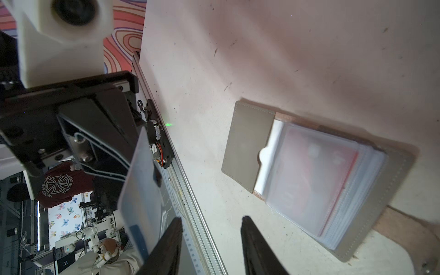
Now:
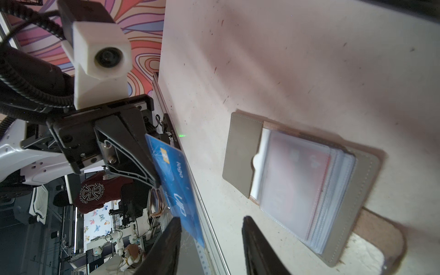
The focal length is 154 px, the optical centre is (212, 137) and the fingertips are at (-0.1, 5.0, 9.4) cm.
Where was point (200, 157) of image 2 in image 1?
[192, 148]
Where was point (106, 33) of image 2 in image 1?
out of view
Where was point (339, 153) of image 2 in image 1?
[369, 150]
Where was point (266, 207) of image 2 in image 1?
[273, 203]
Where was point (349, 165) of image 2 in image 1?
[378, 162]
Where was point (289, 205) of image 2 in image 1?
[302, 202]
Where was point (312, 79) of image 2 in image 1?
[339, 68]
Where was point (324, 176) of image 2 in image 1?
[347, 173]
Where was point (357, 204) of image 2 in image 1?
[383, 202]
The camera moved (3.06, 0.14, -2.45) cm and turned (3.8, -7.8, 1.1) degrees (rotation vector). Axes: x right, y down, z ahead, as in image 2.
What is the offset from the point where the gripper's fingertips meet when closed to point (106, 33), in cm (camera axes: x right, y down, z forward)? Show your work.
Match in image 1: out of view, so can't triangulate
Depth by eye: about 11.2 cm
Right of the camera: about -7.7 cm
Down from the camera: about -7.1 cm
Offset = (right, down, depth) - fingertips = (-7.7, -7.1, 11.2) - (-0.1, 5.0, 9.4) = (-7.6, -12.1, 1.8) cm
Would the fingertips close on that exact spot? no
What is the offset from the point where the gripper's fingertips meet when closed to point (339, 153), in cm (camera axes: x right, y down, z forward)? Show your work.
Match in image 1: (369, 150)
Lens distortion: small
With the camera's turn undone = (369, 150) rotated by (-3.8, 7.8, -1.1) degrees = (421, 160)
Disparity in x = 421 - 339 = 82 px
Pixels from centre = 421 - 212 = 209 px
Depth = (focal length * move right - pixels from centre * move ahead) / disparity = (154 * 3.06 - 209 * (-2.45)) / 82 = (471.24 - (-512.05)) / 82 = 983.29 / 82 = 12.0 cm
Right of the camera = (x - centre x) * depth / focal length = (339 - 212) * 12.0 / 154 = 9.9 cm
Down from the camera = (y - centre y) * depth / focal length = (153 - 137) * 12.0 / 154 = 1.2 cm
Offset = (right, down, depth) - fingertips = (9.9, 1.2, 12.0) - (-0.1, 5.0, 9.4) = (10.0, -3.8, 2.6) cm
Would the fingertips close on that exact spot? no
